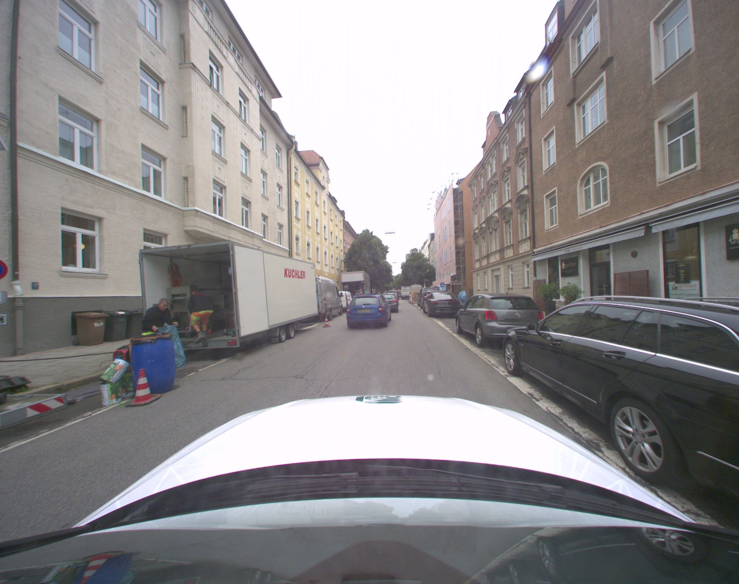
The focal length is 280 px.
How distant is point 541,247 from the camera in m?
16.7

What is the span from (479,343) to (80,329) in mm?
12519

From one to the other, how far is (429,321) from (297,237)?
66.5 ft

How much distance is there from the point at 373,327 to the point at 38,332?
10420mm

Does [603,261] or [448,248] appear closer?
[603,261]

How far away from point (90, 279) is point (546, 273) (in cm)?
2131

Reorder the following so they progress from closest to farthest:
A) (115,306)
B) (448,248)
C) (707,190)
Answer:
(707,190), (115,306), (448,248)

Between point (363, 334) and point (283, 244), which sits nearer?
point (363, 334)

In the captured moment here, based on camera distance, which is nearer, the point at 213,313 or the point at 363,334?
the point at 213,313

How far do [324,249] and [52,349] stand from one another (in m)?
32.5

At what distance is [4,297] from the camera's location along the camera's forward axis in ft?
24.6

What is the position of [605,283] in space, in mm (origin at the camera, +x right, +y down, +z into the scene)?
(10073, -287, 12058)

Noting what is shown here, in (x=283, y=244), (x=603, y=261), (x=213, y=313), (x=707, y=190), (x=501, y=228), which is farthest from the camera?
(x=283, y=244)

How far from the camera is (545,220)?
645 inches

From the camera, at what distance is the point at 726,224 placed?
740 cm

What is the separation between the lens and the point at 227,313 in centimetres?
929

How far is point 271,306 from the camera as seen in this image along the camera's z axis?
8380 mm

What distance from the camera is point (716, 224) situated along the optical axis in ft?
25.0

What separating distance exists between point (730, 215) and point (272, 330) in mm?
13148

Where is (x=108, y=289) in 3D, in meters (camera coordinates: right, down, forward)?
(-9.83, -0.02, 10.22)

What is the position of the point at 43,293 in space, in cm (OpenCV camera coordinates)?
(-998, 8, 833)

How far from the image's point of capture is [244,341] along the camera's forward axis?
296 inches

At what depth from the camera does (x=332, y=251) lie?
44.7 meters
